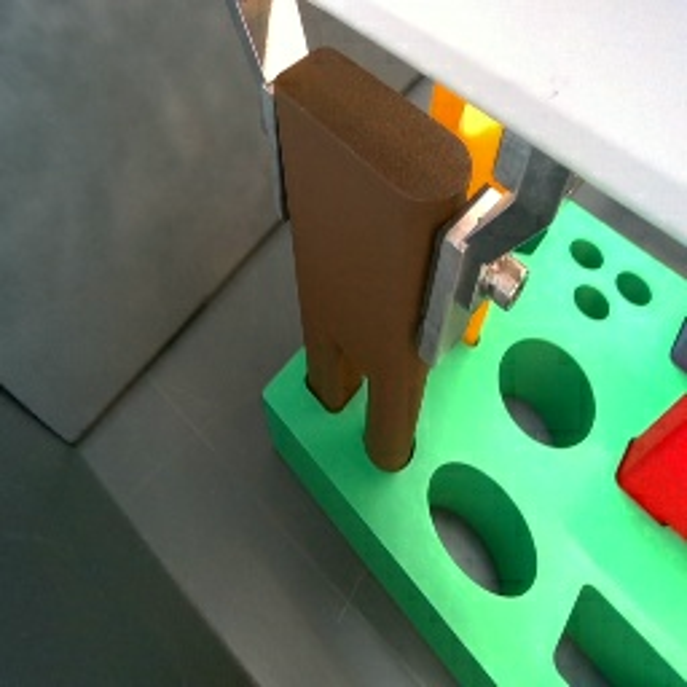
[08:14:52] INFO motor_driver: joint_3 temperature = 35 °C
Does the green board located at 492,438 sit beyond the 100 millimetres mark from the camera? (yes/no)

Yes.

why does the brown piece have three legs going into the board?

it has two legs, not three

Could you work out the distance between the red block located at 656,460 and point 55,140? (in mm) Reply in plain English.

About 347 millimetres apart.

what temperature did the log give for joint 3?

the log gave 35 °c for joint 3.

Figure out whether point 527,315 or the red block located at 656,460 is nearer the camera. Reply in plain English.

I'd say the red block located at 656,460.

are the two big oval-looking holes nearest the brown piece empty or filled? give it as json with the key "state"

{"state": "empty"}

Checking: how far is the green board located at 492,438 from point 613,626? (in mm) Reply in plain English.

approx 81 millimetres

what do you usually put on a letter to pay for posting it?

a postage stamp

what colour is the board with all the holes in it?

the board with the holes is green.

